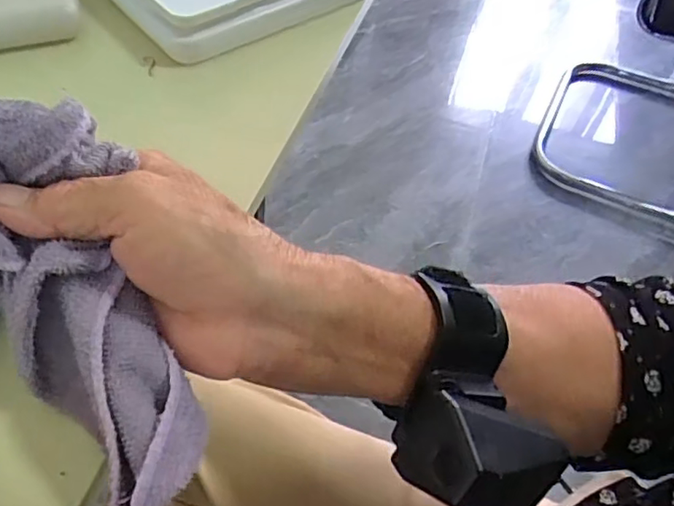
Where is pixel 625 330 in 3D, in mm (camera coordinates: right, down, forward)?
(126, 33, 283)

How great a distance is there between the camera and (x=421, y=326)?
0.768ft

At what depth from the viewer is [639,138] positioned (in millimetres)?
1533

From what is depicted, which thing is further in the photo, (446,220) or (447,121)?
(447,121)

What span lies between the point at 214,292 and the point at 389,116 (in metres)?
1.372

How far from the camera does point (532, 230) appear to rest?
131.5 centimetres

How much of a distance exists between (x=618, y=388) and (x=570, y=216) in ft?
3.754

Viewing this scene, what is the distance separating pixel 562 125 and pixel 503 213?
14.25 inches

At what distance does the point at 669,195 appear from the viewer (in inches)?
57.28

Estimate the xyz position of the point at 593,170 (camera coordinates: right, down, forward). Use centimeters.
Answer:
(61.2, -20.6, 147.8)

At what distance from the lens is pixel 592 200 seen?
1389 mm

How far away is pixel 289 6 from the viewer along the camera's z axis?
390mm

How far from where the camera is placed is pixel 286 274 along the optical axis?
0.202 m

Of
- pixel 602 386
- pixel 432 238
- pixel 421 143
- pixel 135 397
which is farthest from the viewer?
pixel 421 143

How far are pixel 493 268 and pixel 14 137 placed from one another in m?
1.138

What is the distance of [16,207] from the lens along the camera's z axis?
0.649 feet

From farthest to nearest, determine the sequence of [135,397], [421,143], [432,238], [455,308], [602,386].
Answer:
[421,143] > [432,238] > [602,386] > [455,308] > [135,397]

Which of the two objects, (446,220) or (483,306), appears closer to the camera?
(483,306)

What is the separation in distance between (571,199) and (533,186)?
8.4 centimetres

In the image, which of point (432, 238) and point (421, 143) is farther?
point (421, 143)

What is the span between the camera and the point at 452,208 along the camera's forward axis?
4.321ft

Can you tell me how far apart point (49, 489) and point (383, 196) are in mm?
1147

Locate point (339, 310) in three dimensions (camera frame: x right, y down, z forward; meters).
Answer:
(0.000, 0.020, 0.212)
